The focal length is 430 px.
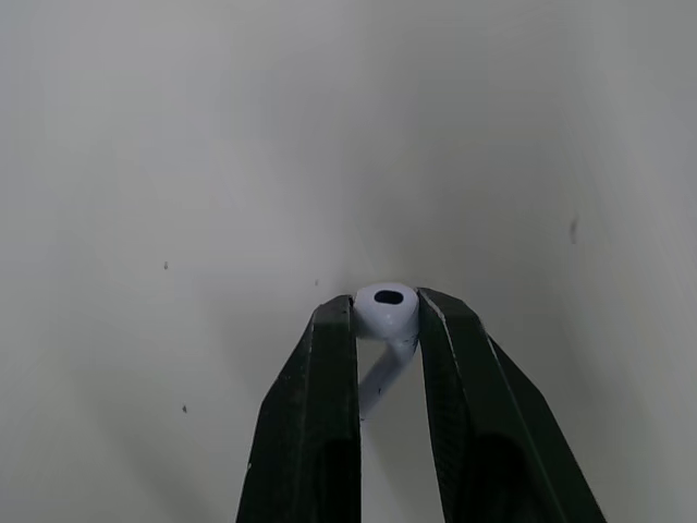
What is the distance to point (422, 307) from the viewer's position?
0.093 meters

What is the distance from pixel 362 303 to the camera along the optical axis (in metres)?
0.094

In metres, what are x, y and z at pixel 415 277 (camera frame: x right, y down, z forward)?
(0.018, 0.004, 0.115)

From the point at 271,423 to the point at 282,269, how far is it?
0.055 m

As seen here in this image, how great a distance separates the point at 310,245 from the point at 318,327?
3.8 centimetres

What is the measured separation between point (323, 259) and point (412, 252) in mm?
23

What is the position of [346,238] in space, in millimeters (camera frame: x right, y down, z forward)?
(-1, -6, 112)

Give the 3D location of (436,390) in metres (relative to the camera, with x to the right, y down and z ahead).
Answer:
(0.016, 0.024, 0.078)

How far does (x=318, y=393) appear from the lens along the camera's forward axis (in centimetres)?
6.6

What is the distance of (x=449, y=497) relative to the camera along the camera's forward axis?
0.227 ft

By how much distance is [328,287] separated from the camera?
116mm

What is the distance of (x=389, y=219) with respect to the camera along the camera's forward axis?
0.110 meters

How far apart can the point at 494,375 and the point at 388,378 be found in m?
0.039

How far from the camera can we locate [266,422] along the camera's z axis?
0.065 meters

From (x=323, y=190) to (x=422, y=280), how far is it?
3.6 cm

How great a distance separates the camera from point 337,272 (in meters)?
0.114

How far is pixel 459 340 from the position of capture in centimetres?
7.3
